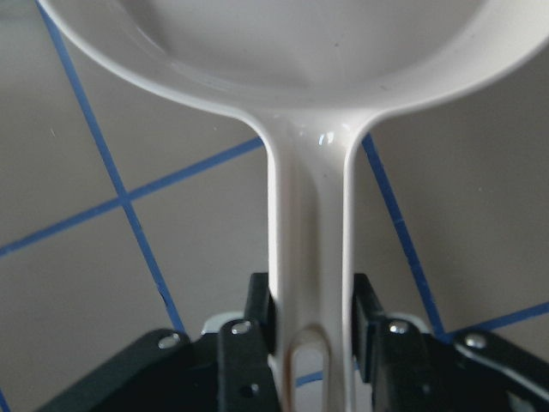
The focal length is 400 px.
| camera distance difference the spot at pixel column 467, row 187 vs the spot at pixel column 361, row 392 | 14.6 centimetres |
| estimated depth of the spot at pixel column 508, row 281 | 34.8 centimetres |
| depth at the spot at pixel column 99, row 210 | 39.8 centimetres |
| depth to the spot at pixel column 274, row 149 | 13.7 centimetres |
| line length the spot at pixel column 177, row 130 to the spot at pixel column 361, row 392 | 28.1 centimetres |
